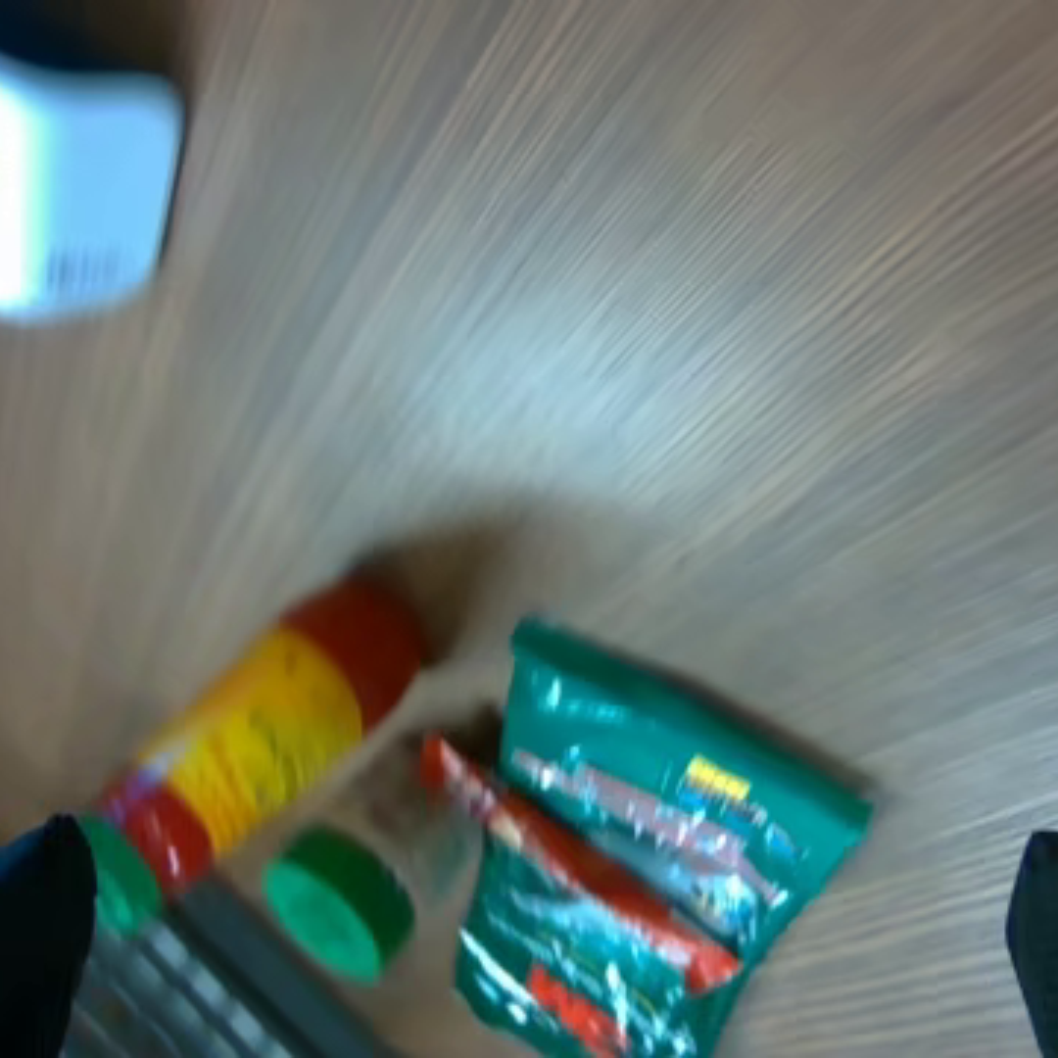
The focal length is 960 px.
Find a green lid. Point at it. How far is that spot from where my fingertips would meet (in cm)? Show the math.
Where the fingertips would meet: at (550, 877), depth: about 9.5 cm
Green lid: at (336, 894), depth: about 37.6 cm
Forward = object depth - fingertip depth = 37.6 - 9.5 = 28.1 cm
Right of the fingertips: about -8.5 cm
Down from the fingertips: about 11.1 cm
Straight-line distance = sqrt(forward^2 + right^2 + down^2) = sqrt(28.1^2 + (-8.5)^2 + 11.1^2) = 31.4 cm
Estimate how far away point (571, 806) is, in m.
0.382
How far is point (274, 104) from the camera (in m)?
0.306
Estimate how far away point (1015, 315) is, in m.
0.226
